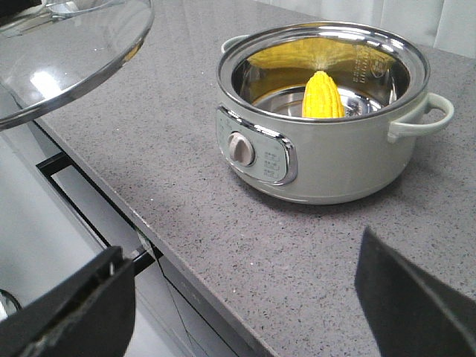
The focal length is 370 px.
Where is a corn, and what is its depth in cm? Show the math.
Pixel: (321, 100)
Endpoints: (304, 94), (338, 94)
Span in the image = 338 - 304 = 34 px
Actual span ≈ 4.2 cm
Distance = focal length × actual span / span in the image = 370 × 4.2 / 34 = 45.7 cm
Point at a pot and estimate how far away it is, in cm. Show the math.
Pixel: (305, 160)
Endpoints: (216, 113), (453, 113)
Span in the image = 453 - 216 = 237 px
Actual span ≈ 23.7 cm
Distance = focal length × actual span / span in the image = 370 × 23.7 / 237 = 37.0 cm
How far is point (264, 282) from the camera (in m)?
0.37
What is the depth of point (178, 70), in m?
0.74
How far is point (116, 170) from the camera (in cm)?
52.4
